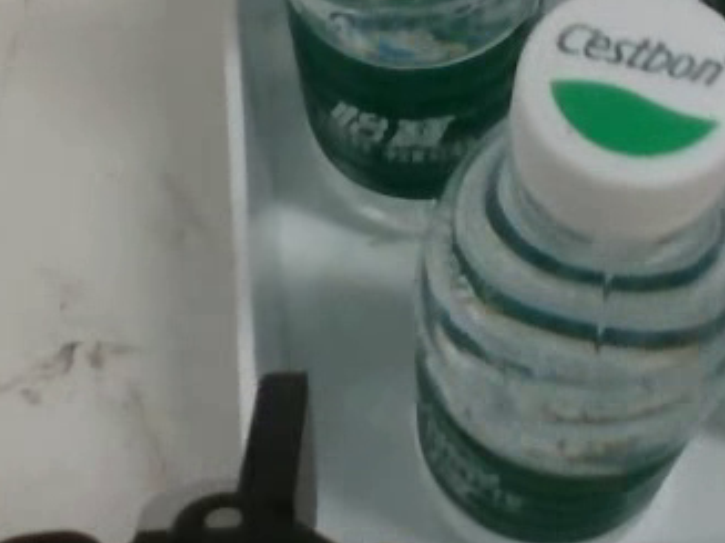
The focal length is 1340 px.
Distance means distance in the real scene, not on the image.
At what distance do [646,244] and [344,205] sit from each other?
195mm

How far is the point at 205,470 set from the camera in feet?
1.143

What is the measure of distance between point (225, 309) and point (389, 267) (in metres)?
0.046

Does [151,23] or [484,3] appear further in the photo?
[151,23]

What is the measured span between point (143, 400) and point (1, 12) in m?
0.138

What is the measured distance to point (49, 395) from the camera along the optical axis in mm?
359

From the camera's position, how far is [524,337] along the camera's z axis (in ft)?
0.679

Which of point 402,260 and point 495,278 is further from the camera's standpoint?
point 402,260

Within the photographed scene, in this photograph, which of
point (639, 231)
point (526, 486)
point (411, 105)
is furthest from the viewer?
point (411, 105)

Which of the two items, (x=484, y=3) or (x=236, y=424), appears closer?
(x=484, y=3)

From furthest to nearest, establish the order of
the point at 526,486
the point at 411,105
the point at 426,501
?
1. the point at 426,501
2. the point at 411,105
3. the point at 526,486

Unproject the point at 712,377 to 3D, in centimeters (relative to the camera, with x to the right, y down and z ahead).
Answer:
(5.7, 1.7, 21.9)

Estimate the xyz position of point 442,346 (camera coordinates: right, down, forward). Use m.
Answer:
(0.014, 0.013, 0.227)

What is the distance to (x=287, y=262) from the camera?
36.5 centimetres

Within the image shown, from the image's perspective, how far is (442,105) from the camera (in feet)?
0.955

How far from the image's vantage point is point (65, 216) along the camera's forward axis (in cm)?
38.2

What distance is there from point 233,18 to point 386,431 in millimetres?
113

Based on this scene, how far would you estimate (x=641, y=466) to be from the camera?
0.784ft

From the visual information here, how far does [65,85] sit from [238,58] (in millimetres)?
115

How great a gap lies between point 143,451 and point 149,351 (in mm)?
28

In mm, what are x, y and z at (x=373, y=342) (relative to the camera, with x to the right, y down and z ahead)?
(3, 19, 356)

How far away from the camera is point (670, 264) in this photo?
190 mm

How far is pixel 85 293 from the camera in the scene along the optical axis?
1.218 ft
